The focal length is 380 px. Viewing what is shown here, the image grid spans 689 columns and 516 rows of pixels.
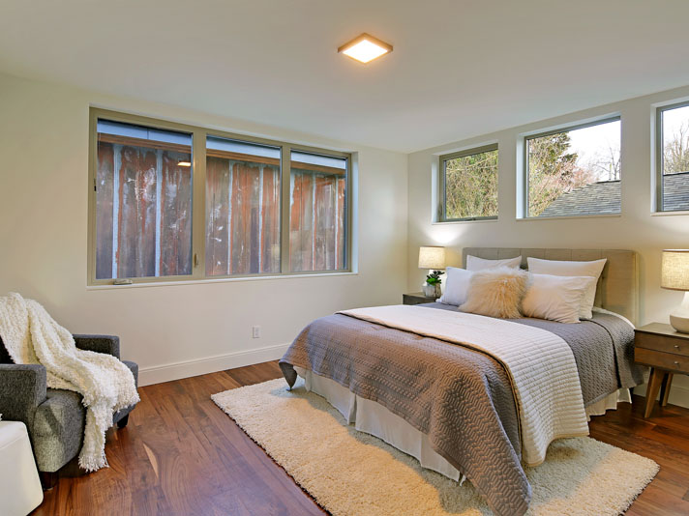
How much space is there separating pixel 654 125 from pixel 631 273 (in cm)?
121

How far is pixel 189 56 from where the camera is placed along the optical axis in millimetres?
2474

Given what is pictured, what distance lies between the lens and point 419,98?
125 inches

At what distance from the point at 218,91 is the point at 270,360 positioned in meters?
2.58

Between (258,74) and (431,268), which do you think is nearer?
(258,74)

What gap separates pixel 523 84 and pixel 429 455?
2.67 metres

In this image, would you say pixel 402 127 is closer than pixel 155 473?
No

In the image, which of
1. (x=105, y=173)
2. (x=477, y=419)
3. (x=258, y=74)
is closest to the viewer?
(x=477, y=419)

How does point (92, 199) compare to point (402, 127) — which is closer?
point (92, 199)

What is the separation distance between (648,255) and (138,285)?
165 inches

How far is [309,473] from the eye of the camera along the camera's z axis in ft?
6.57

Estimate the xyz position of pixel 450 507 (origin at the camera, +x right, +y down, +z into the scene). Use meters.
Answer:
(0.48, 1.13, 1.75)

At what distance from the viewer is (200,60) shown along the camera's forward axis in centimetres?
253

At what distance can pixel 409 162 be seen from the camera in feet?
16.8

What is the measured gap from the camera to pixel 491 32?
220cm

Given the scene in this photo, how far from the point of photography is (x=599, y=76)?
9.09 ft

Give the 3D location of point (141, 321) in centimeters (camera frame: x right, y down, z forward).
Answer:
(-173, 54, 326)

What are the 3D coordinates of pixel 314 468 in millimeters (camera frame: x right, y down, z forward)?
(-159, 1124, 2055)

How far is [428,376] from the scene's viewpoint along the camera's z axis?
201 centimetres

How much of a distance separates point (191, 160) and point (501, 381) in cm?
323

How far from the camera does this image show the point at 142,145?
135 inches

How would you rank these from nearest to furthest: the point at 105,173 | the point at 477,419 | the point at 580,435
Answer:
1. the point at 477,419
2. the point at 580,435
3. the point at 105,173

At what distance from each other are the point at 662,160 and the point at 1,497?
461 cm
